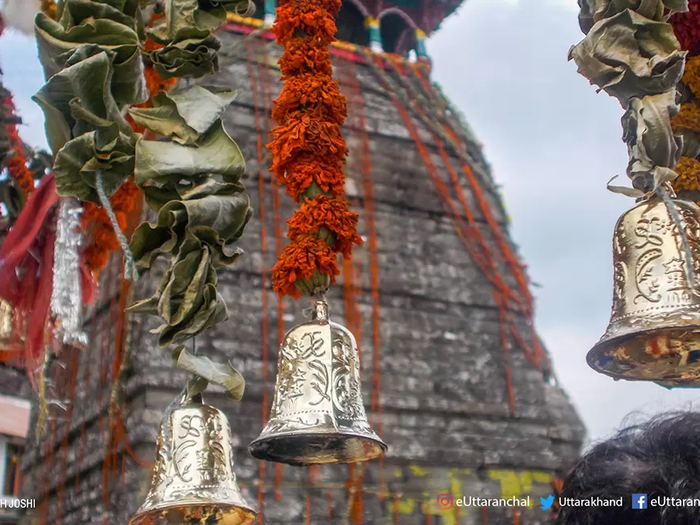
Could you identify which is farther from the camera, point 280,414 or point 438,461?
point 438,461

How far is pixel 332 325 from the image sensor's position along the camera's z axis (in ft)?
8.05

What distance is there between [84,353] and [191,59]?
442 centimetres

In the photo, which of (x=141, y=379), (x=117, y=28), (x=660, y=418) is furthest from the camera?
(x=141, y=379)

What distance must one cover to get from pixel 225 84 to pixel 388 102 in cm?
132

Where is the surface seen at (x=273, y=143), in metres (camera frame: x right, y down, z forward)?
(-0.20, -0.31, 2.53)

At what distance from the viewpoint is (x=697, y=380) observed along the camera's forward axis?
2.33m

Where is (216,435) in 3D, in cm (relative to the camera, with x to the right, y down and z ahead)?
(-31, 41, 229)

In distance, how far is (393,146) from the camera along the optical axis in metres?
7.34

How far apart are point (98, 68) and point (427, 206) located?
505 centimetres

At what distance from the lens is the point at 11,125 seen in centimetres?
421

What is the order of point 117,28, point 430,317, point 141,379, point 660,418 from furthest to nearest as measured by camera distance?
point 430,317
point 141,379
point 117,28
point 660,418

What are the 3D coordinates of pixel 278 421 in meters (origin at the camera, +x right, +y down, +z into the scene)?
(-0.17, 0.38, 2.33)

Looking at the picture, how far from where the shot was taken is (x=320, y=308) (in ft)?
7.89

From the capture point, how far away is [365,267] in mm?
6696

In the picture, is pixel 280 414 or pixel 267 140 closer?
pixel 280 414

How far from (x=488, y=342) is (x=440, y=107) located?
1.94 m

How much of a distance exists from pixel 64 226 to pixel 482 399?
14.1 ft

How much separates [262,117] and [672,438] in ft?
17.7

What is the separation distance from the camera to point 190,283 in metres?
2.20

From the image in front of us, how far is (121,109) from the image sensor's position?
243 cm

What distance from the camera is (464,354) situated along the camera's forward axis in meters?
6.71

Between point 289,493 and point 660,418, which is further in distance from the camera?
point 289,493
